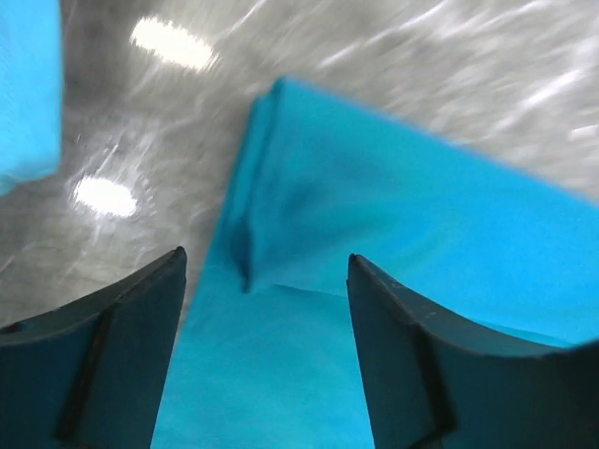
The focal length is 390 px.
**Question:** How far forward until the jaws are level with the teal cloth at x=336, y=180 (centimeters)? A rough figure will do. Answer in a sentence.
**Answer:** The gripper's remaining advance to be level with the teal cloth at x=336, y=180 is 8 centimeters.

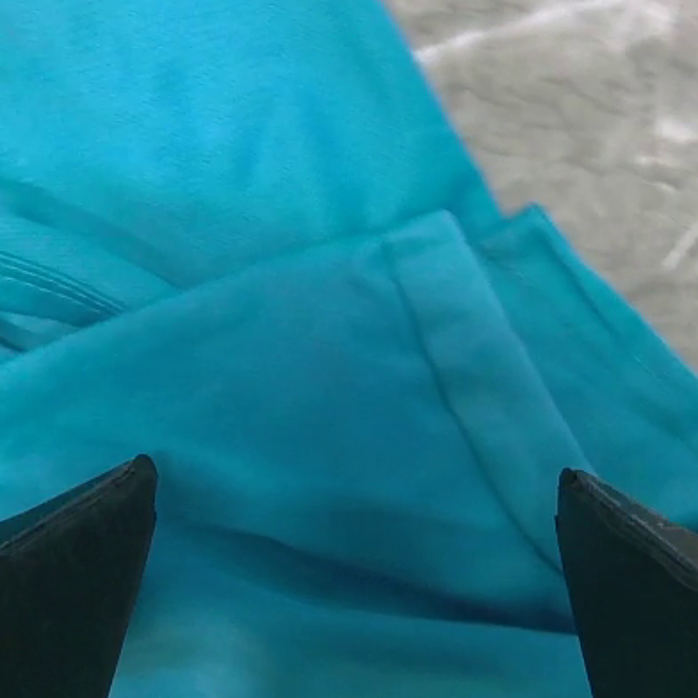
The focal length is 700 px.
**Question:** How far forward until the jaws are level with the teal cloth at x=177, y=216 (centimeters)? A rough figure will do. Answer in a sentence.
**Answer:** The gripper's remaining advance to be level with the teal cloth at x=177, y=216 is 5 centimeters.

